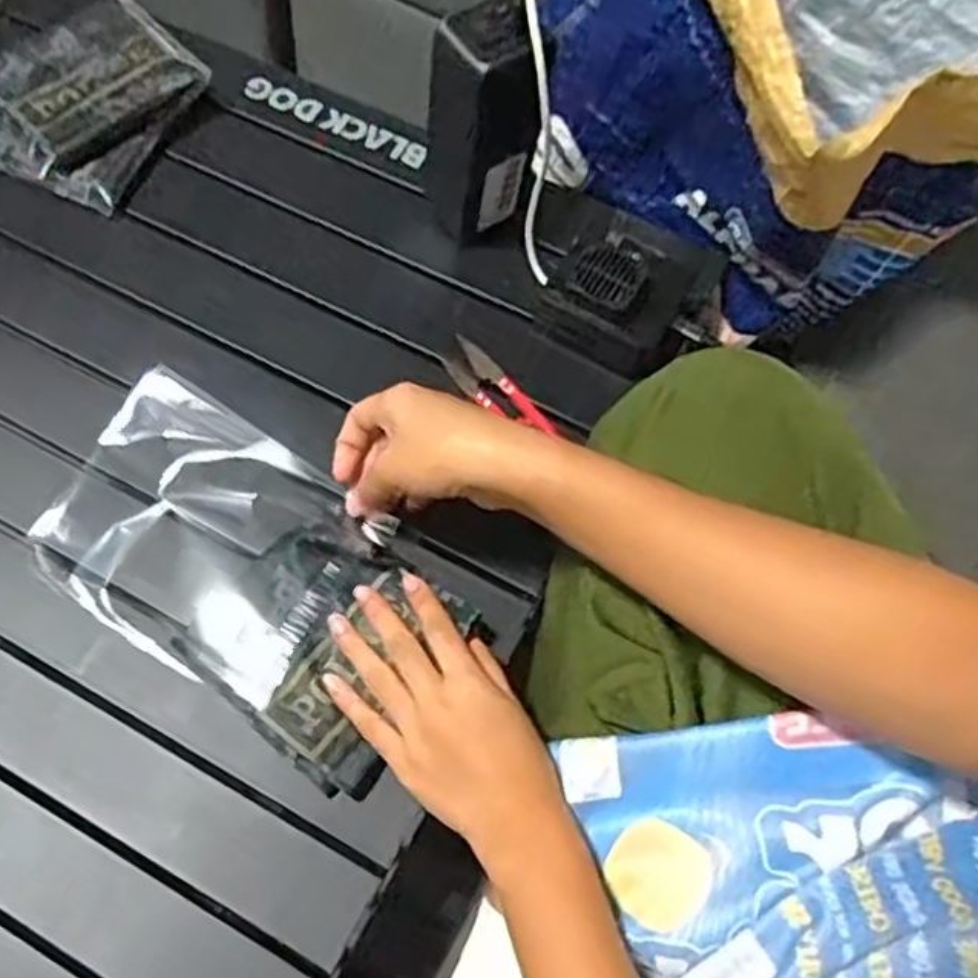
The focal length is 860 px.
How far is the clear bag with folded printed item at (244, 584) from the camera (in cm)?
49.2
